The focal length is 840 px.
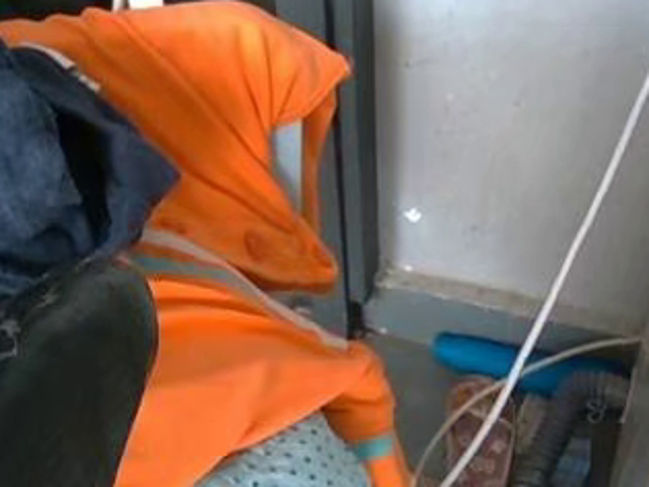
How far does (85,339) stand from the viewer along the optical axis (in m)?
0.084

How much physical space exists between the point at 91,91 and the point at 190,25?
0.314 feet

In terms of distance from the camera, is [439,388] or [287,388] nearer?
[287,388]

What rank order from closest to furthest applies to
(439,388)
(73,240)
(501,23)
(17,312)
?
(17,312) < (73,240) < (501,23) < (439,388)

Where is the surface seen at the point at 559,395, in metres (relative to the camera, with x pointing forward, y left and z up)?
(0.962, -0.272, -0.176)

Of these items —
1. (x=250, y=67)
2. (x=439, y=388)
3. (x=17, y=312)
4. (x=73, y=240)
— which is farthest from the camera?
(x=439, y=388)

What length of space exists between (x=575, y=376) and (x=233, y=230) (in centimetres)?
67.2

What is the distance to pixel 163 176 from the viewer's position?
0.946 ft

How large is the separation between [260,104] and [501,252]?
607 mm

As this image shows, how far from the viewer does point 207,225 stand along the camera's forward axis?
39.0 centimetres

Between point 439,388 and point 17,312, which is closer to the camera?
point 17,312

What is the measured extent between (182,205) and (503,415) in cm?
68.3

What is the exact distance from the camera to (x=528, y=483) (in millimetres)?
911

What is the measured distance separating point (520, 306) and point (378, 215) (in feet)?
0.670

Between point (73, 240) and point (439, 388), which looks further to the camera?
point (439, 388)

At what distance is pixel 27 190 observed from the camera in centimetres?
24.4

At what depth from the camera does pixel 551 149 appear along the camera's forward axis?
859mm

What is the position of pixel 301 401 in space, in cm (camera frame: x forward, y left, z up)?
(27.2, 0.7, -5.1)

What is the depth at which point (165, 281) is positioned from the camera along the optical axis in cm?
30.3

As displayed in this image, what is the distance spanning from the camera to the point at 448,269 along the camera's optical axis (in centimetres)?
101.6

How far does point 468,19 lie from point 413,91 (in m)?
0.101

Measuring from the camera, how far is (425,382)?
102.9cm

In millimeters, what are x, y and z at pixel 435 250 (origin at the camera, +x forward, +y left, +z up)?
(1001, -133, -9)
